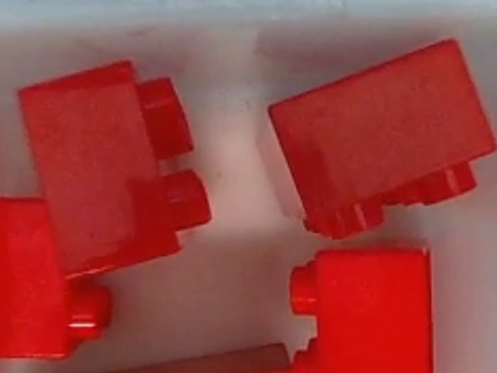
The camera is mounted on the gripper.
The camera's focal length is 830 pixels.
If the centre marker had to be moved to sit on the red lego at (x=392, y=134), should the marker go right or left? Right
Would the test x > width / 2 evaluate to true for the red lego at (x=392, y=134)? Yes
